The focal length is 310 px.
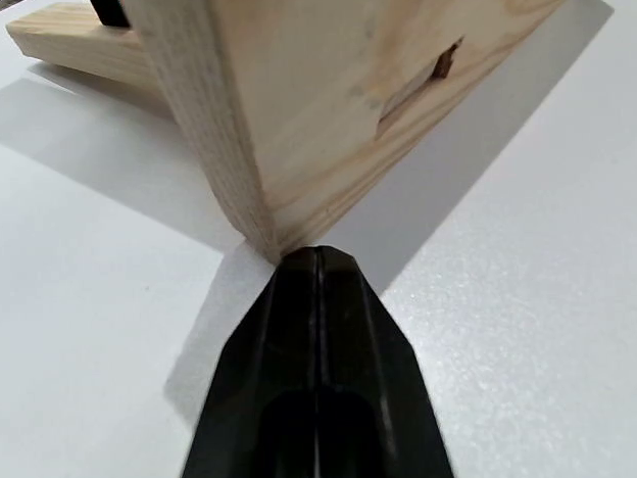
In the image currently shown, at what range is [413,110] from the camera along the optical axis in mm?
110

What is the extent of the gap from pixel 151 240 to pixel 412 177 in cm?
9.8

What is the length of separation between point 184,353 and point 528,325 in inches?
3.79

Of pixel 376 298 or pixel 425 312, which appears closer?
pixel 376 298

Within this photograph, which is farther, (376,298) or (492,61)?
(492,61)

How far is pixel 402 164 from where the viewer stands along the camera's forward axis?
0.401ft

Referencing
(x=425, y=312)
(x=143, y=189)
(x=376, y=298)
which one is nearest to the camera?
(x=376, y=298)

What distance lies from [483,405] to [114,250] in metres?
0.12

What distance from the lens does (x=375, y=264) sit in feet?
0.32

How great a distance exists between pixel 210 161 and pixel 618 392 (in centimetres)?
11.5

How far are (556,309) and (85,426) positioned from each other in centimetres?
13.1

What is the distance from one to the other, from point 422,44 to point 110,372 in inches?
4.86

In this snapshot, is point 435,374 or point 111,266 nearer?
point 435,374

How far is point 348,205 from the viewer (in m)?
0.11

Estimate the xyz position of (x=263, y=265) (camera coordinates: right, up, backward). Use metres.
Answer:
(-0.018, -0.008, -0.101)

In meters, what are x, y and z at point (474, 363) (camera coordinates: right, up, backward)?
(0.041, -0.033, -0.080)

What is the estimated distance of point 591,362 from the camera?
0.08 m

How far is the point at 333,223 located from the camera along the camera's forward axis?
0.10m

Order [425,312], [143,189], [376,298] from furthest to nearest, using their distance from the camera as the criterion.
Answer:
1. [143,189]
2. [425,312]
3. [376,298]

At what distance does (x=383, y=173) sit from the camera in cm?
11.7

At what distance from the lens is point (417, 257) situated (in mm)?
98

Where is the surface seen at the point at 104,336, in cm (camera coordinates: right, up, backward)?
(-6.3, -2.9, -9.1)

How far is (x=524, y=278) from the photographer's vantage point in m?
0.09
